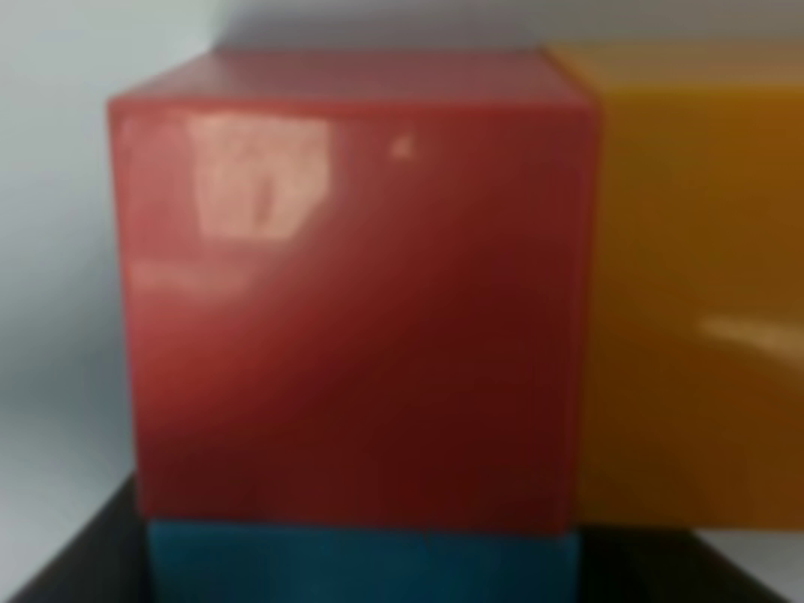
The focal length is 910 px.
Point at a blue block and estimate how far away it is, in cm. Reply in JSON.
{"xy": [362, 567], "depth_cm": 8.8}
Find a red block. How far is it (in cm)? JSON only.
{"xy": [354, 332], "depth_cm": 8.1}
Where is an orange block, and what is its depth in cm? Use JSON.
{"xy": [684, 290], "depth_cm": 8.0}
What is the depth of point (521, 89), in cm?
7.9
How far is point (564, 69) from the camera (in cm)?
8.9
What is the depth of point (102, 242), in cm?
11.8
